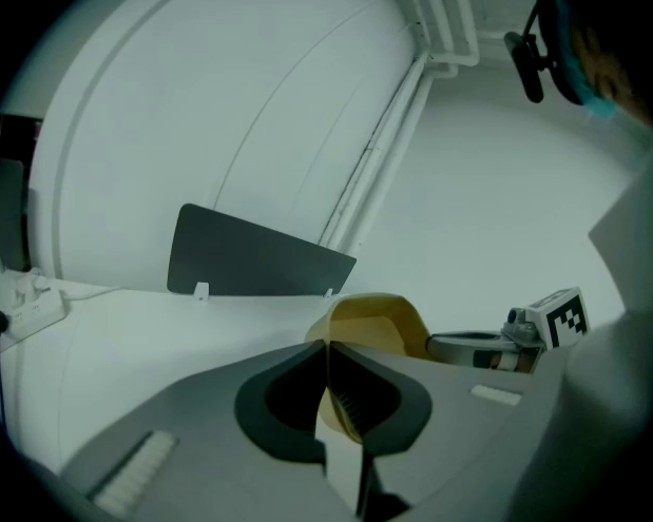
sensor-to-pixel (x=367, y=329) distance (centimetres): 18.2
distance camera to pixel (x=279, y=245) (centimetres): 49.2
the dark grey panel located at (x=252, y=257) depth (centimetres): 44.8
